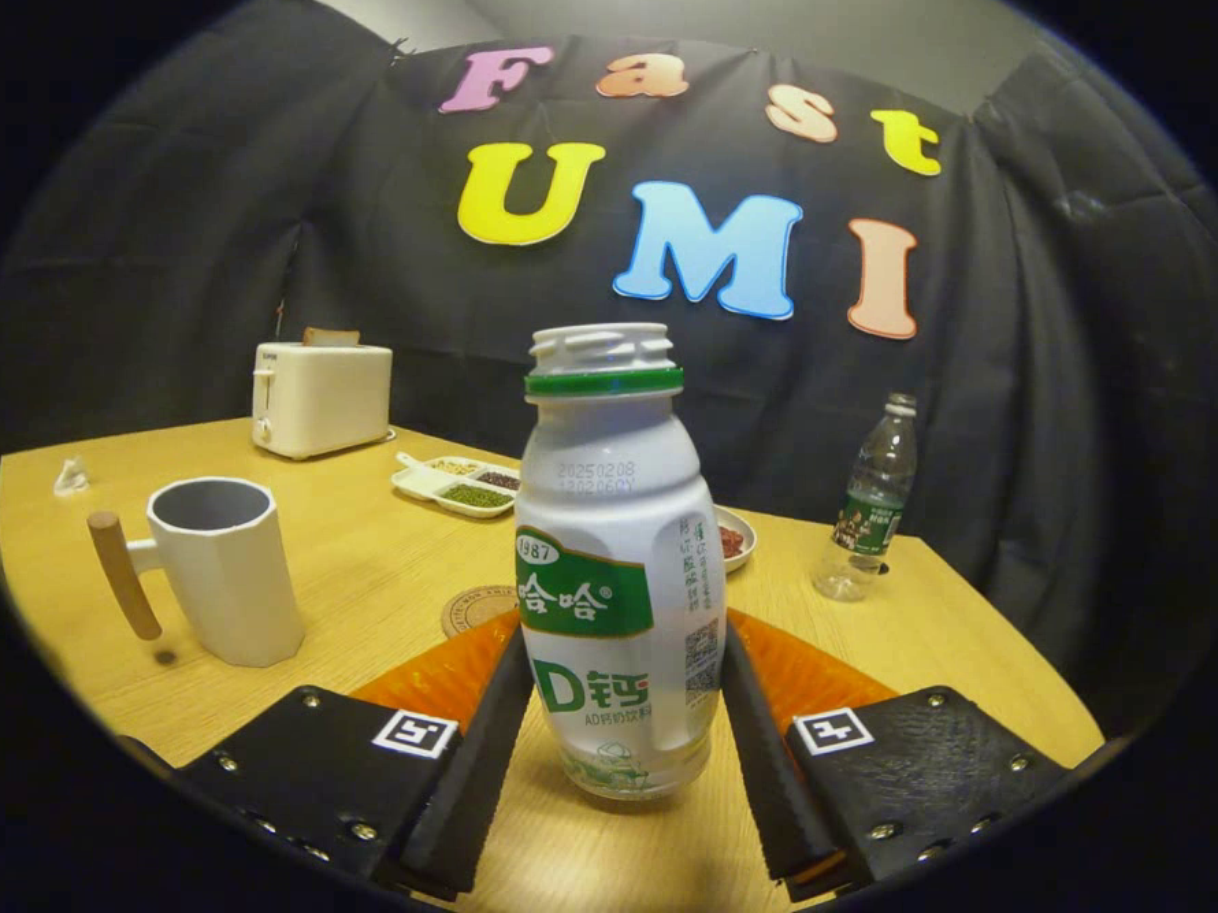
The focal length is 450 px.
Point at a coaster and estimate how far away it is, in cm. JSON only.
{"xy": [475, 607], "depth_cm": 28.1}
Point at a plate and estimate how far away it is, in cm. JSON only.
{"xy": [731, 520], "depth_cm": 52.6}
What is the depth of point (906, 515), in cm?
79.5
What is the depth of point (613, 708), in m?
0.10
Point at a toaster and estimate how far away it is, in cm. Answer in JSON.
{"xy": [318, 381], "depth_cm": 57.7}
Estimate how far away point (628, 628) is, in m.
0.09
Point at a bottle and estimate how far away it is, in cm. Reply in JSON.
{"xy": [622, 582], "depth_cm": 8.9}
